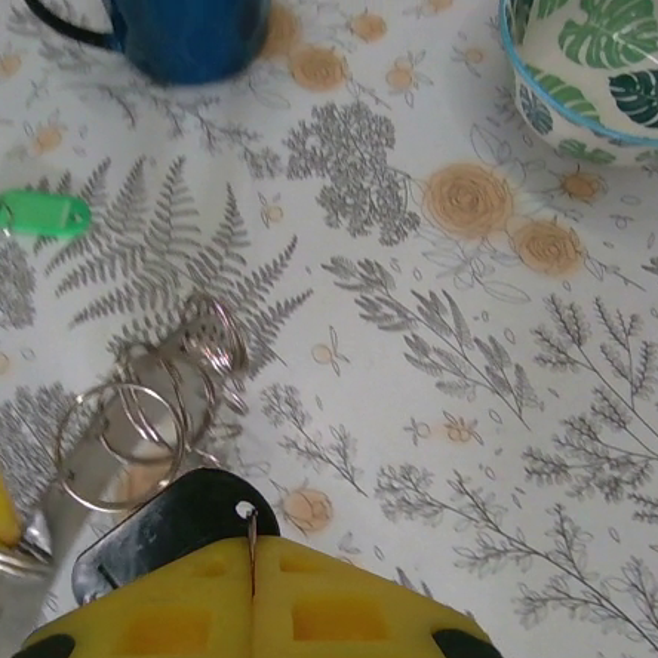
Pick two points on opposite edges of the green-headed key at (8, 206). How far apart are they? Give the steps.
Actual span ≈ 2.2 cm
Edges: (7, 233), (10, 190)
Span in the image = √((10 − 7)² + (233 − 190)²) = 43 px
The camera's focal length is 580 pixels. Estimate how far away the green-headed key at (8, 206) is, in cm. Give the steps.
Distance = focal length × actual span ÷ span in the image = 580 × 2.2 ÷ 43 = 29.7 cm
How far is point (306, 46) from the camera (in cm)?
30.8
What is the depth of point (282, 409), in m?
0.244
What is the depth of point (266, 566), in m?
0.080
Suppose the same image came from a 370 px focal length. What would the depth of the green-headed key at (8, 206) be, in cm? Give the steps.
Distance = focal length × actual span ÷ span in the image = 370 × 2.2 ÷ 43 = 18.9 cm
